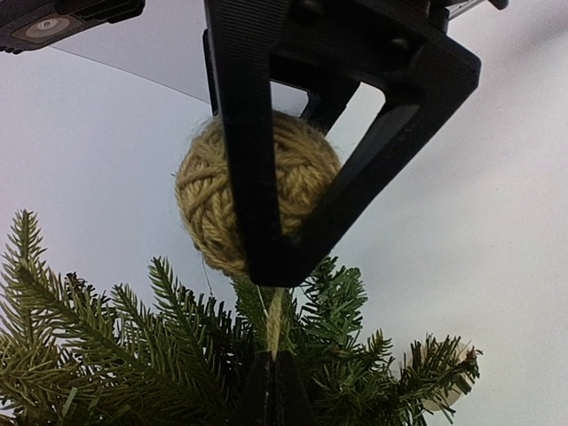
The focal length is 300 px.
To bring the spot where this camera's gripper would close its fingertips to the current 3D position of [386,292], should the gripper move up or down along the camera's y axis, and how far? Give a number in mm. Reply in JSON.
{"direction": "down", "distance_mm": 63}

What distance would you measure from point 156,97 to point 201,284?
1.331ft

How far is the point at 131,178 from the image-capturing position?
51.2 centimetres

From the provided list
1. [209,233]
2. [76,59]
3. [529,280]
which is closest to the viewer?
[209,233]

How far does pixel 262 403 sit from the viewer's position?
2.49 inches

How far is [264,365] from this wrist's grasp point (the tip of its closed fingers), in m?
0.015

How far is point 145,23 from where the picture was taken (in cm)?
46.0

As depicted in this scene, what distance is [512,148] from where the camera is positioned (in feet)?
0.918

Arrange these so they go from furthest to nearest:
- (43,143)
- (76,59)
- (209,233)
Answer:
(76,59)
(43,143)
(209,233)

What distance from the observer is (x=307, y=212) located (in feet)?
0.257

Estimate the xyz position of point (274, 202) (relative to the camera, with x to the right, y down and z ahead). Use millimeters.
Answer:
(0, -1, 71)

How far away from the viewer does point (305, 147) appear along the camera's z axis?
0.079 m

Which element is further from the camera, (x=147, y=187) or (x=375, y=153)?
(x=147, y=187)

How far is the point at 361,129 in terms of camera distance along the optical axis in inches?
19.73

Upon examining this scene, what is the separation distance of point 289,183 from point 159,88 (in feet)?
2.121

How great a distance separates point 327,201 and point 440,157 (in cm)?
36.5

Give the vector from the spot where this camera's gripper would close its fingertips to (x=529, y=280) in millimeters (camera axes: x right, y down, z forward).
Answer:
(270, 24, 142)

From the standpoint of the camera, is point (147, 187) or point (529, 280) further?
point (147, 187)

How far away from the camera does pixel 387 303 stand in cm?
38.1

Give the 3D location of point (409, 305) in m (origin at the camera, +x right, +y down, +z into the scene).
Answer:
(0.174, 0.126, 0.353)

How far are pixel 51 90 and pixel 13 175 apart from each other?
188mm

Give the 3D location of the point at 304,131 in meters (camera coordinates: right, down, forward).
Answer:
(0.008, -0.021, 0.082)

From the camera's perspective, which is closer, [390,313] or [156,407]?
[156,407]

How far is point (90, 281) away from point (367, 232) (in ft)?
1.466

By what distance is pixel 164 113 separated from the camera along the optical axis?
59.6 cm

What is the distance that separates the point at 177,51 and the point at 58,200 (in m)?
0.363

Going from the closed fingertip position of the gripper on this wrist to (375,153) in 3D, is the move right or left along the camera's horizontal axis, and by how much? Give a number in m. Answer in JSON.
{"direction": "right", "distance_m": 0.024}
